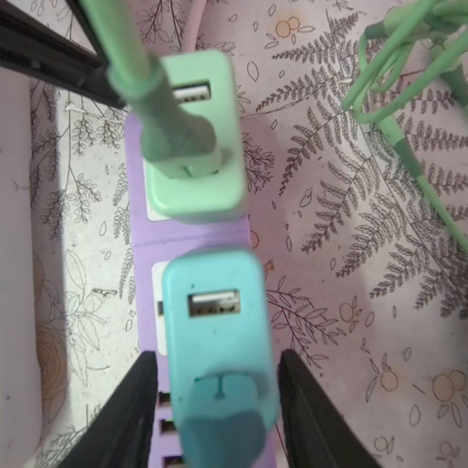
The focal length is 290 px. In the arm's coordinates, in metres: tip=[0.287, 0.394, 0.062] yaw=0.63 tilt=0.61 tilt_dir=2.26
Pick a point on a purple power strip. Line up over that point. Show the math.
Purple power strip: pixel (163, 240)
Spot straight below the gripper: (214, 369)
Offset right in the image ≈ -0.021 m
Offset up in the image ≈ 0.040 m
Image right, in the arm's axes = (cos(yaw), sin(yaw)) = (cos(0.63), sin(0.63)) = (0.808, 0.589)
Image up, in the arm's axes = (-sin(yaw), cos(yaw)) = (-0.589, 0.808)
Move = offset right * image right + offset up * image up = -0.021 * (0.808, 0.589) + 0.040 * (-0.589, 0.808) = (-0.041, 0.020) m
Target = tip + move = (0.287, 0.394) + (-0.041, 0.020) = (0.246, 0.414) m
Distance to move = sqrt((-0.041)^2 + 0.020^2) = 0.046 m
Already lined up (within 0.02 m)? 0.046 >= 0.02, so no
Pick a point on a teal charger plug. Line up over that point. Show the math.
Teal charger plug: pixel (215, 304)
Spot straight below the gripper: (214, 369)
Offset right in the image ≈ 0.002 m
Offset up in the image ≈ 0.025 m
Image right, in the arm's axes = (cos(yaw), sin(yaw)) = (cos(0.63), sin(0.63)) = (0.808, 0.589)
Image up, in the arm's axes = (-sin(yaw), cos(yaw)) = (-0.589, 0.808)
Move = offset right * image right + offset up * image up = 0.002 * (0.808, 0.589) + 0.025 * (-0.589, 0.808) = (-0.013, 0.021) m
Target = tip + move = (0.287, 0.394) + (-0.013, 0.021) = (0.274, 0.415) m
Distance to move = sqrt((-0.013)^2 + 0.021^2) = 0.025 m
Already lined up (within 0.02 m)? 0.025 >= 0.02, so no
